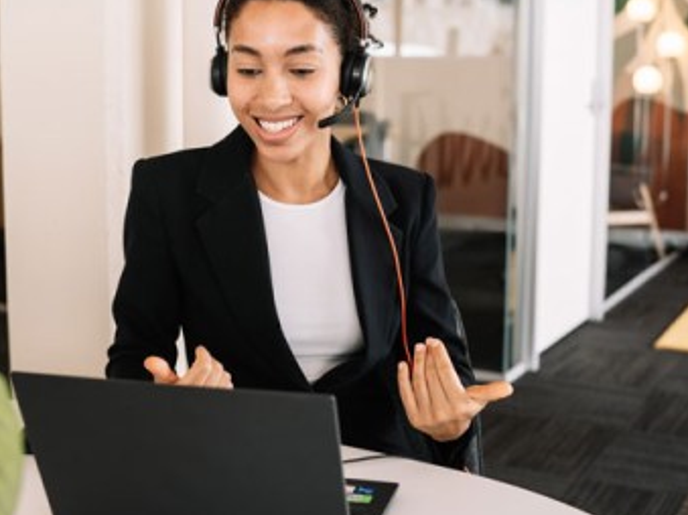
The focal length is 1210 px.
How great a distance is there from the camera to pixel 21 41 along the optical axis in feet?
8.08

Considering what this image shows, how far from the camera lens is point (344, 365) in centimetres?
192

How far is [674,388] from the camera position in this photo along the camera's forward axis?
4.83 metres

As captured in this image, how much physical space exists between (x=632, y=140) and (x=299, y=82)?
5234mm

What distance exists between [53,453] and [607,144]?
16.9ft

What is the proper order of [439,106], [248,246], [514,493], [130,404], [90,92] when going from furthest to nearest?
[439,106], [90,92], [248,246], [514,493], [130,404]

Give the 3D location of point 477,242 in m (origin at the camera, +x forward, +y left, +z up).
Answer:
(4.92, -0.54, 0.06)

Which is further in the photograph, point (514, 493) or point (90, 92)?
point (90, 92)

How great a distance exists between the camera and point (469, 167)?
15.9ft

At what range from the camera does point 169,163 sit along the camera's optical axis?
2023 millimetres

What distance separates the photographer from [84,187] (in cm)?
244

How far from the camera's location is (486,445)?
4.08m

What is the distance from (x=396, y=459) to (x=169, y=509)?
1.47 feet

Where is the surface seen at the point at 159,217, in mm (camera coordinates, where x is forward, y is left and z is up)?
(1985, 304, 65)

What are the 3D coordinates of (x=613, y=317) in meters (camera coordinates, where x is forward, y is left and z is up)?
(6.18, -1.37, -0.30)

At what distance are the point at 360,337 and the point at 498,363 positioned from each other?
121 inches

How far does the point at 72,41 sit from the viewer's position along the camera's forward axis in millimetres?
2416

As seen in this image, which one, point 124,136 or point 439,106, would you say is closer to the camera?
point 124,136

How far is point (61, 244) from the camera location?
248 centimetres

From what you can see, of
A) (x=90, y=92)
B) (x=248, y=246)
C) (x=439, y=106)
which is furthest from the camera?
(x=439, y=106)

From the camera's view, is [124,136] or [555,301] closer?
[124,136]

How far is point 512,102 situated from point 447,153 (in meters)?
0.33

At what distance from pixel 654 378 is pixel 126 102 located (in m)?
3.17
